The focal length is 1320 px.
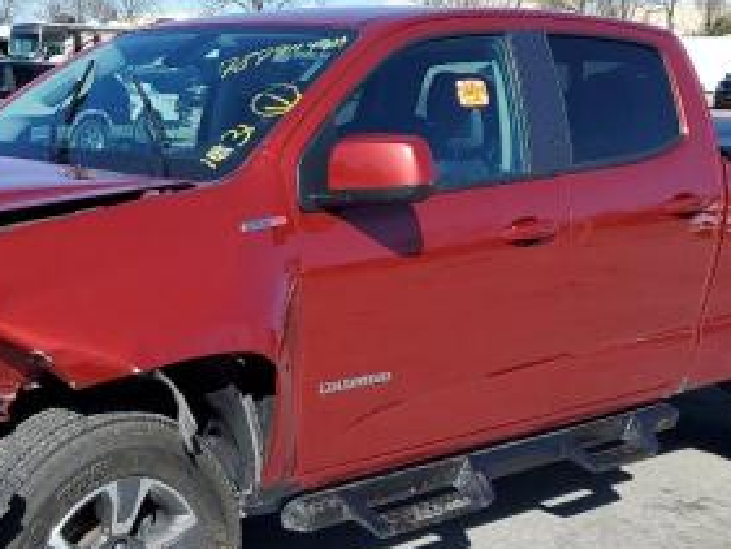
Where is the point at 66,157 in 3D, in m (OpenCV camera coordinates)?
(-0.98, -0.38, 4.28)

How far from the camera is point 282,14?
4.86 meters

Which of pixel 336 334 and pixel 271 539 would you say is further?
pixel 271 539

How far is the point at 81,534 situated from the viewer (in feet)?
11.4

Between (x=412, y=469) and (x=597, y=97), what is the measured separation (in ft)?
5.38

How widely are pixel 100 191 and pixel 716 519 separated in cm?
319

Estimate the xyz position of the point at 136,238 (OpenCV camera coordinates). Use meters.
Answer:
(-0.59, -0.10, 3.41)

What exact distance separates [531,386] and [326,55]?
1.35 meters

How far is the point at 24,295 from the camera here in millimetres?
3112

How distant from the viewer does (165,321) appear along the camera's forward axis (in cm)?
340

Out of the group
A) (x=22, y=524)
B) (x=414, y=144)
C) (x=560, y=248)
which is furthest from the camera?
(x=560, y=248)

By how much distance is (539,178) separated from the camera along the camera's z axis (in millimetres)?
4600

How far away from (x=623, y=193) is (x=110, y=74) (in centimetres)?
188

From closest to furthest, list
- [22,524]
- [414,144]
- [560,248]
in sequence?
1. [22,524]
2. [414,144]
3. [560,248]

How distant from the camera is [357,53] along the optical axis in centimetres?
418

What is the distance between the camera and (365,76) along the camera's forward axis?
4.16 meters

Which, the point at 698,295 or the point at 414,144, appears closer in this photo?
the point at 414,144

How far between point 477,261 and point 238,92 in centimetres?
93

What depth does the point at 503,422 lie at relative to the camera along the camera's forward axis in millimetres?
4581

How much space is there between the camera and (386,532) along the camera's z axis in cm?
395

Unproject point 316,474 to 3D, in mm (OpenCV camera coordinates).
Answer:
(-149, 608, 3989)

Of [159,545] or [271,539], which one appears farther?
[271,539]

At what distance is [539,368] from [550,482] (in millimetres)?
1329
